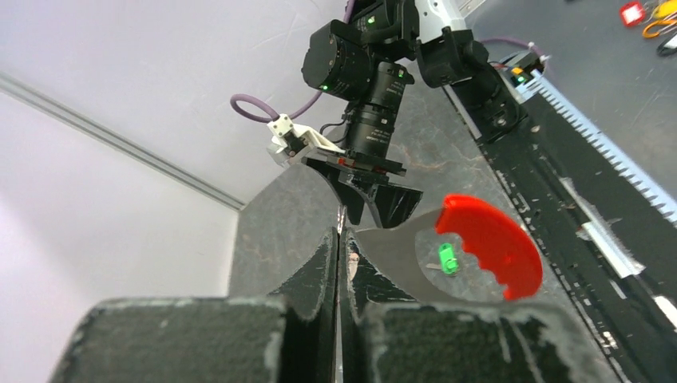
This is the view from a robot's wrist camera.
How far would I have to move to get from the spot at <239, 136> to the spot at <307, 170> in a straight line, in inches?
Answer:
8.7 inches
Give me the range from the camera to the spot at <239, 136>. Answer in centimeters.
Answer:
95.6 centimeters
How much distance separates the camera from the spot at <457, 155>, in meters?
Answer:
0.572 meters
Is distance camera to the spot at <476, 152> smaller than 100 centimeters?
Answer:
yes
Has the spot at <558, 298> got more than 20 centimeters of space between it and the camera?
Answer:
yes
